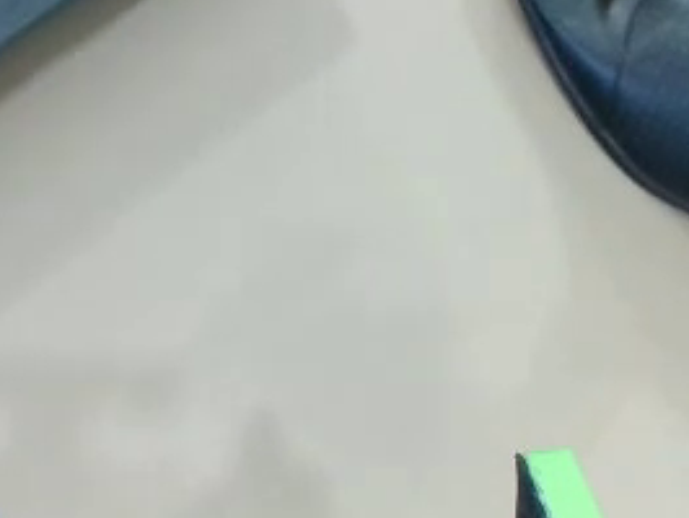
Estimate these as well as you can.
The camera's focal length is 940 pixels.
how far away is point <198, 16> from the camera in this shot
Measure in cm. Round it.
The camera is 39 cm from point <198, 16>.
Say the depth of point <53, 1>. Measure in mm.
Depth: 312 mm.
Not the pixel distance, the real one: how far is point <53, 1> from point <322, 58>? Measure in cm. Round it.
That's roughly 13 cm.
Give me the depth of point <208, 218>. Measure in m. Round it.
0.38 m.
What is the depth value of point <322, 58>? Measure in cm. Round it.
Point <322, 58> sits about 40 cm away.
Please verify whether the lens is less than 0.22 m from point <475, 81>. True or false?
false
